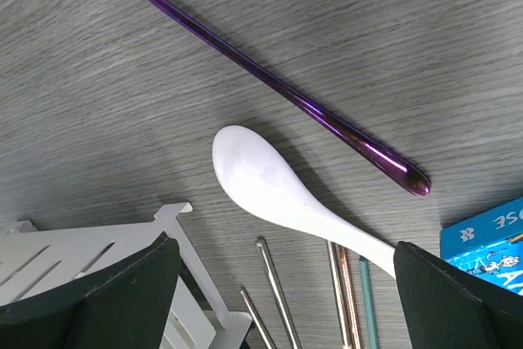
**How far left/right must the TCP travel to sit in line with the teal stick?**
right 0.047 m

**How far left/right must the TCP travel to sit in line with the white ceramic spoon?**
left 0.014 m

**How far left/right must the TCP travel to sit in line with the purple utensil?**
right 0.047 m

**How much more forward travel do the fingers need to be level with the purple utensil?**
roughly 0.036 m

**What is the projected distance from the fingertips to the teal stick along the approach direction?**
roughly 0.017 m

